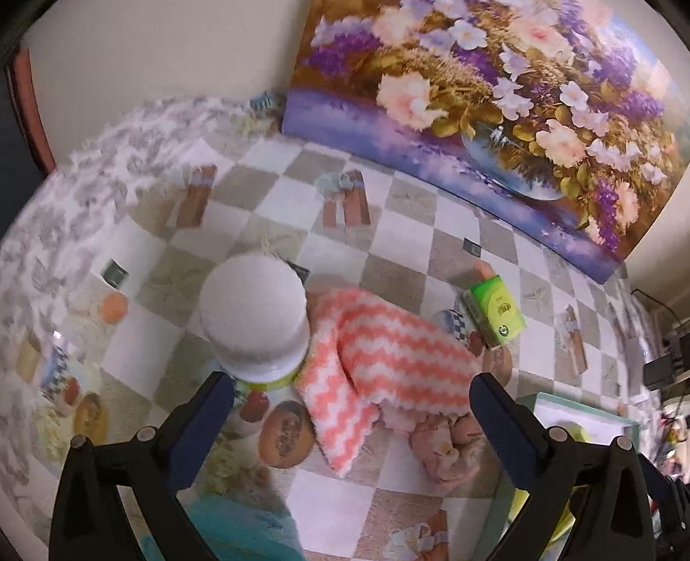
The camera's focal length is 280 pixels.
In this picture, how far from the camera is the spot at pixel <203, 203>?
Answer:
Roughly 26.2cm.
Who's closer to the camera, the spot at pixel <210, 319> or the spot at pixel <488, 366>?
Answer:
The spot at pixel <210, 319>, I think.
Is the spot at pixel <322, 243> nearer the camera than the spot at pixel <284, 342>, or is it the reverse?
Answer:
The spot at pixel <284, 342>.
Tell me the distance between the spot at pixel <163, 107> and the spot at pixel <216, 193>.
Answer:
Somewhere around 31.5cm.
Depth to the spot at pixel <163, 107>, please.
Answer:
The depth is 36.1cm.
In the actual world, the spot at pixel <284, 342> is how far from the spot at pixel <488, 366>?
Answer:
Approximately 21.0cm.
What's the camera depth reading for the spot at pixel <216, 193>?
Answer:
Somewhere near 27.2cm.
